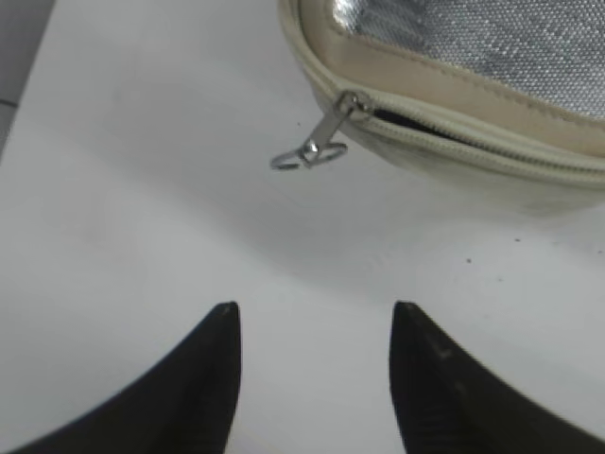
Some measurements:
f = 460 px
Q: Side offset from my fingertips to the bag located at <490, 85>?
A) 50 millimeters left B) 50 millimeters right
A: B
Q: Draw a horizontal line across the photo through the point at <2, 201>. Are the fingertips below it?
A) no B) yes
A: B
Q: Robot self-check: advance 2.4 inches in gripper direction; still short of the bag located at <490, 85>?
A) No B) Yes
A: A
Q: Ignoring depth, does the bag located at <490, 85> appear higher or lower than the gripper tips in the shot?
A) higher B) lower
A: A
